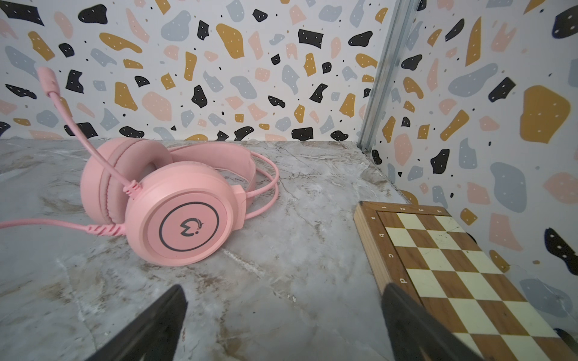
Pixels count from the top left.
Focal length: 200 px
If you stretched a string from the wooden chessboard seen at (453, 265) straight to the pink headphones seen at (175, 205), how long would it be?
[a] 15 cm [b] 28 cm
b
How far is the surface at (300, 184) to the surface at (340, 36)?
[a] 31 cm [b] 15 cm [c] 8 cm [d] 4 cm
a
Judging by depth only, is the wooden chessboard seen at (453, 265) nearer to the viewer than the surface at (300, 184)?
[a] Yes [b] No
a
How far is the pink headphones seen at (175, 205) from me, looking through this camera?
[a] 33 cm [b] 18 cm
b
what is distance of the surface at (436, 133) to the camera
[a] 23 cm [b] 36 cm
b
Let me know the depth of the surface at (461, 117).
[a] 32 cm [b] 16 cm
a
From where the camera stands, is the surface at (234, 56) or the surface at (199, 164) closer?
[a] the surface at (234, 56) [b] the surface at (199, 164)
b
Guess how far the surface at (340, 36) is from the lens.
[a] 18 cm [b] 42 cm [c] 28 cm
b
